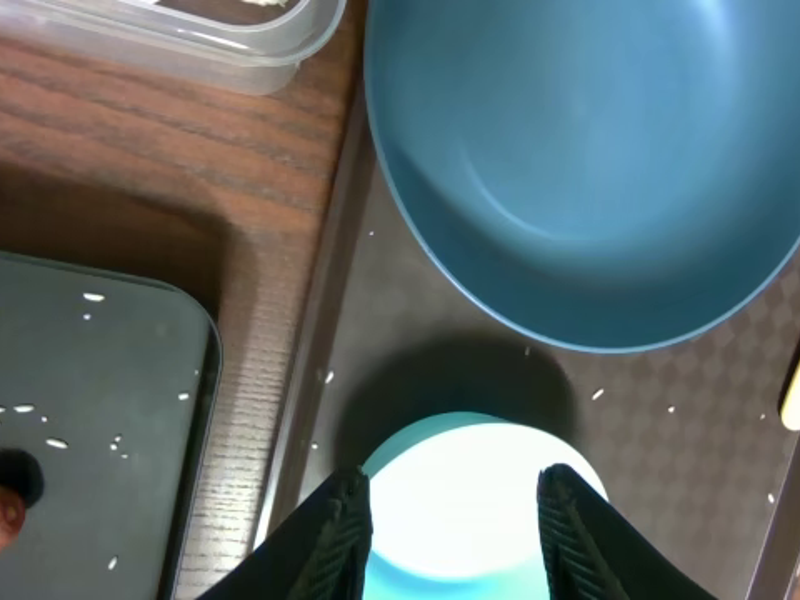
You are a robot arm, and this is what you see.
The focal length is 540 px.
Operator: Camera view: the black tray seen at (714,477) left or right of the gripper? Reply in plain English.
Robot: My answer: right.
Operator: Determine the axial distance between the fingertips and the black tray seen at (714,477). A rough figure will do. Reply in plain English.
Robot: Around 15 centimeters forward.
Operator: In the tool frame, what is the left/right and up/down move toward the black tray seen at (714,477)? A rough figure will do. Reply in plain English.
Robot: Move 15 centimeters right and 15 centimeters down.
